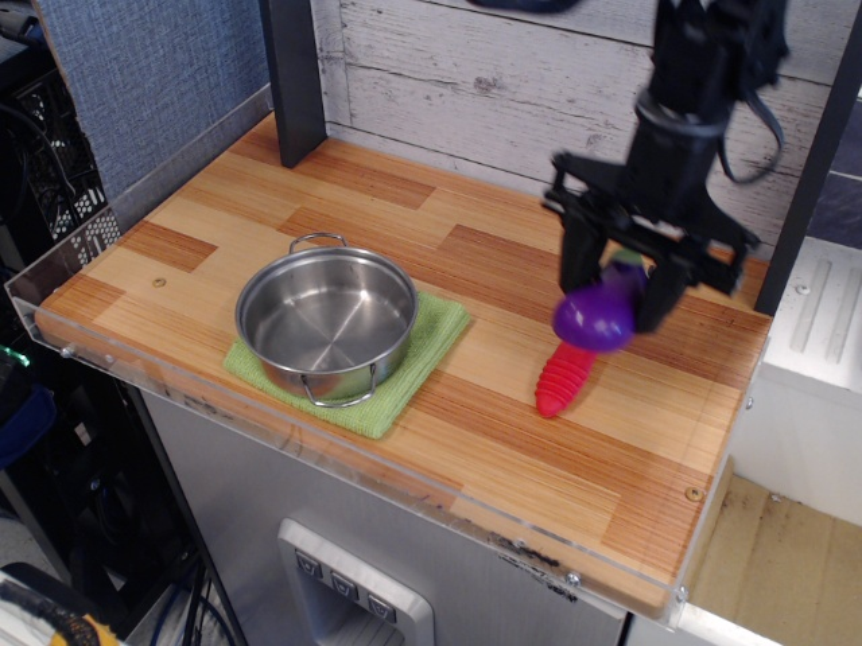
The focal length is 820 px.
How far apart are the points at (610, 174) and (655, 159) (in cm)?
3.6
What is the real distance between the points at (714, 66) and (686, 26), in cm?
2.1
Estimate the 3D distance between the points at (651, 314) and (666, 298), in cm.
1.3
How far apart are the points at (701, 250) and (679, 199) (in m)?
0.027
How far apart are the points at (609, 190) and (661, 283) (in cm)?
4.9
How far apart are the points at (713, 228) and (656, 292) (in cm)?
4.0
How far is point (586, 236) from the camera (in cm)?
39.2
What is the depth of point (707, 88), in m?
0.325
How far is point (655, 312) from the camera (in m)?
0.391
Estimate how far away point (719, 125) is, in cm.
33.9
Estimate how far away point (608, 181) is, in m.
0.383
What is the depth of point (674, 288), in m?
0.377
